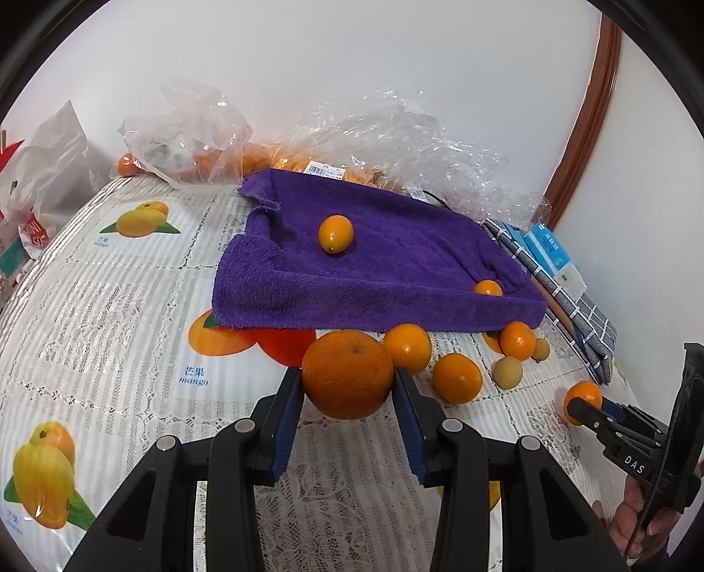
Query: Which of the small tan fruit at pixel x=507, y=370 and the large orange at pixel x=346, y=370 is at the front, depth-wise?
Result: The large orange
Query: Check whether the width of the large orange at pixel x=346, y=370 is under 0.02 m.
Result: No
